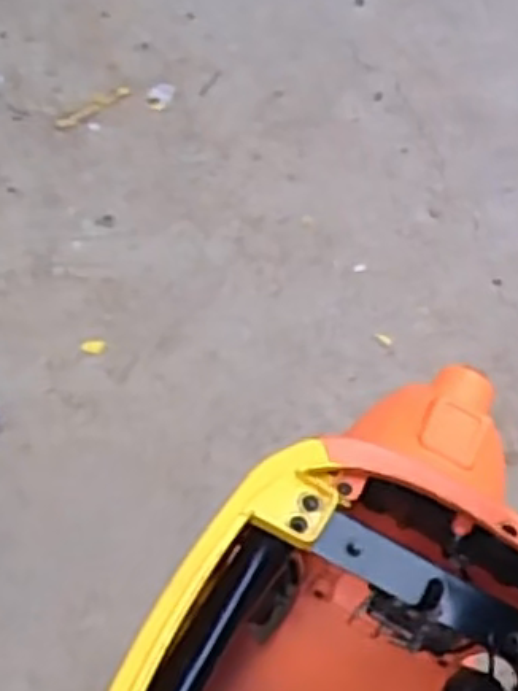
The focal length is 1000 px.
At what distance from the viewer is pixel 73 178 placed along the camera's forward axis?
161.1cm

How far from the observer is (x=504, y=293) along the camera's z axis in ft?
4.91

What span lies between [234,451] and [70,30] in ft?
3.03

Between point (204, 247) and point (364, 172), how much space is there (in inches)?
11.93

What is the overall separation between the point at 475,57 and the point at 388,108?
21.2 centimetres

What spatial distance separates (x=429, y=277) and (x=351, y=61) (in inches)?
19.89

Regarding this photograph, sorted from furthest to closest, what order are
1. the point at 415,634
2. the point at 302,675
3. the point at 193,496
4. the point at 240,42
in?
the point at 240,42, the point at 193,496, the point at 302,675, the point at 415,634

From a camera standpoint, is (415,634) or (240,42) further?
(240,42)

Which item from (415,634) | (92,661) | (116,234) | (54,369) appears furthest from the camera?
(116,234)

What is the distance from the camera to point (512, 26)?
1873 millimetres

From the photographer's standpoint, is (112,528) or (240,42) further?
(240,42)

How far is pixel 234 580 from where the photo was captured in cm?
57.6

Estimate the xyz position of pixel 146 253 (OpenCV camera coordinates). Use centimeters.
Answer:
(-16.9, -13.7, 154.0)

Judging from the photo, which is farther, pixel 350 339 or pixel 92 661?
pixel 350 339

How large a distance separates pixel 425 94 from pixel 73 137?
1.959 ft

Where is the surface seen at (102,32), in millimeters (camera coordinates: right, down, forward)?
(-278, -553, 1860)

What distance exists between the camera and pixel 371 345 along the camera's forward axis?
4.716 feet

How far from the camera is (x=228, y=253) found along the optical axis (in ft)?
5.07

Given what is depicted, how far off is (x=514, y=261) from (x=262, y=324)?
0.40 metres

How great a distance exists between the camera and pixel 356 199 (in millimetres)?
1611

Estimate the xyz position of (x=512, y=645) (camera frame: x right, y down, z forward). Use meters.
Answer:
(0.149, 0.176, 0.573)

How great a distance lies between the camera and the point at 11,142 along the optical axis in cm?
168.5

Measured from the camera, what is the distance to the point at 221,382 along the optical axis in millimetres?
1389
